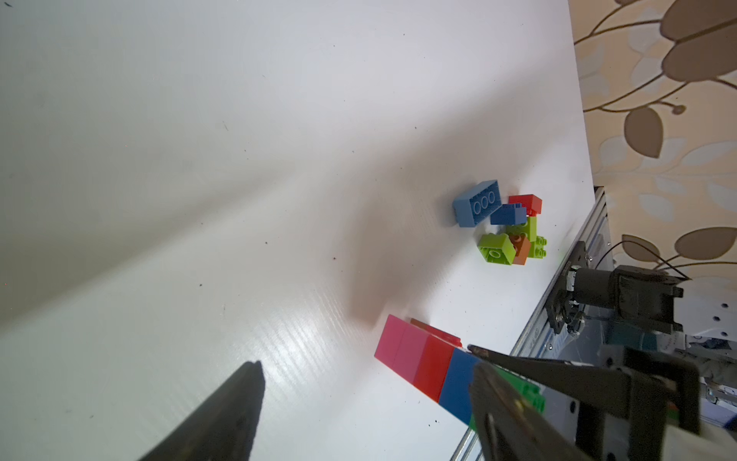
The spot at pixel x=439, y=75 and the light-blue long brick near x=476, y=204: distance? Roughly is fine. Spell it out.
One hundred thirty-seven millimetres.
From the camera's point of view, which is nearer: the spot at pixel x=648, y=229 or the light-blue long brick near x=476, y=204?
The light-blue long brick near x=476, y=204.
Kindly provide the distance between the spot at pixel x=648, y=229 and the spot at pixel x=146, y=78. Roughly is fine. Spell it out.
Nine hundred forty-one millimetres.
Give me the direct distance from the spot at pixel x=196, y=22 to the spot at pixel x=499, y=42. Roughly is fine. Spell it out.
Three hundred fifty-nine millimetres.
